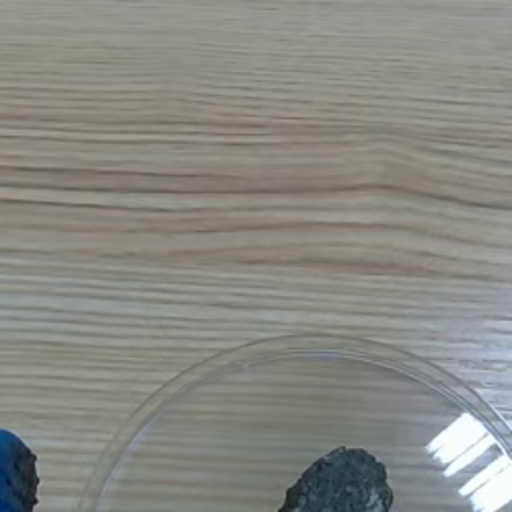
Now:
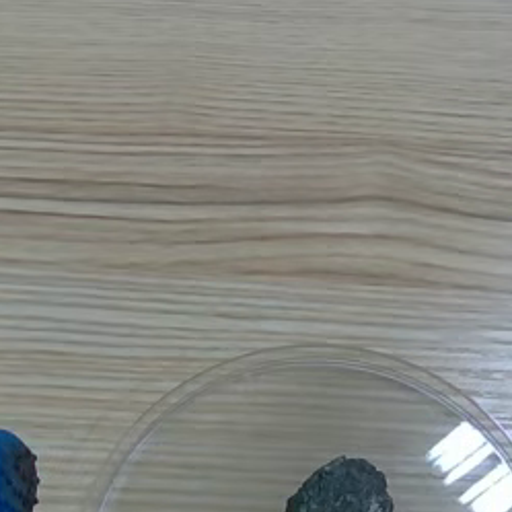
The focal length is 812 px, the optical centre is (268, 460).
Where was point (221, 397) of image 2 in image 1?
[219, 388]
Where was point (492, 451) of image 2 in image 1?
[493, 442]
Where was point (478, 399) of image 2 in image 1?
[479, 390]
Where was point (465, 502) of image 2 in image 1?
[466, 494]
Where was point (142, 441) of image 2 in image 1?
[141, 431]
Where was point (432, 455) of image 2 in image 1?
[433, 446]
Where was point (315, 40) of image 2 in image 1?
[315, 27]
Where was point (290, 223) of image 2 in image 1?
[290, 212]
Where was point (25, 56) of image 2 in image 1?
[22, 44]
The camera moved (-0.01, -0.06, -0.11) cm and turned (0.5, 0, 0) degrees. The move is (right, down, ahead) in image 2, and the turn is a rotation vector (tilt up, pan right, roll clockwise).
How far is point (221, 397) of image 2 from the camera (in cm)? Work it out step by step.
In image 1: (219, 388)
Lens distortion: small
Corrected for the turn = (219, 388) rotated by (-0.5, 0, 0) degrees = (219, 395)
Shift in x = 219 - 221 = -2 px, too small to triangulate
Estimated depth ≈ 17.3 cm
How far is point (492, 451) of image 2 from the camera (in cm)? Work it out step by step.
In image 1: (493, 442)
Lens distortion: small
Corrected for the turn = (493, 442) rotated by (-0.5, 0, 0) degrees = (493, 449)
Shift in y = 449 - 451 = -2 px, too small to triangulate
Estimated depth ≈ 16.7 cm
